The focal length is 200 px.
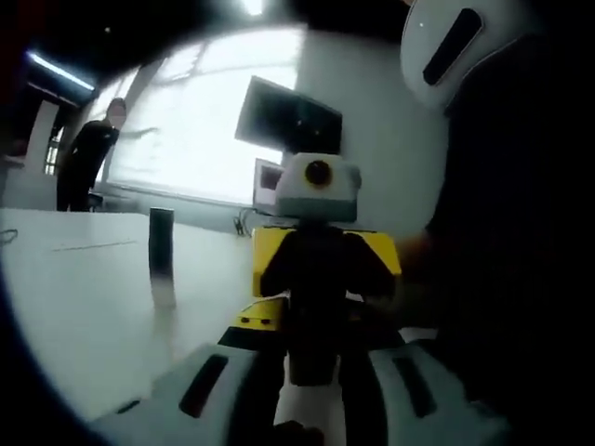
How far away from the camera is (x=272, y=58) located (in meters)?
1.247

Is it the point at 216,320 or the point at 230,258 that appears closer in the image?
the point at 216,320

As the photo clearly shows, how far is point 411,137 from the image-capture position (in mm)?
1077

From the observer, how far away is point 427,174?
1.059 metres

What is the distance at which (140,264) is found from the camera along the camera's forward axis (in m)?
0.282

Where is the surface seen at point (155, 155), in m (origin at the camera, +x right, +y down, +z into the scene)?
(-1.347, -0.553, 1.345)

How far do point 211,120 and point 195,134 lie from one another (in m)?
0.170

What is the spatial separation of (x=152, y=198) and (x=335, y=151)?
1537 millimetres

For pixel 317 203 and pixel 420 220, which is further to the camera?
pixel 420 220

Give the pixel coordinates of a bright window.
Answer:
(178, 140)

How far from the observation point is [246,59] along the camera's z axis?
4.171 ft

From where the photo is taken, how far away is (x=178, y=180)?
131.3cm

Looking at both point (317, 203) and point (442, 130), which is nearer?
point (317, 203)

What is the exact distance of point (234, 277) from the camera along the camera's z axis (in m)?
0.361

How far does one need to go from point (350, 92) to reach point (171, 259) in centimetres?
140.6

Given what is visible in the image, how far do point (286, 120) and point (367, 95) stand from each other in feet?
2.153

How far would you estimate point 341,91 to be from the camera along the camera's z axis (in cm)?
115.9

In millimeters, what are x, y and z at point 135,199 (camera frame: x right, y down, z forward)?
(-1624, -168, 1365)
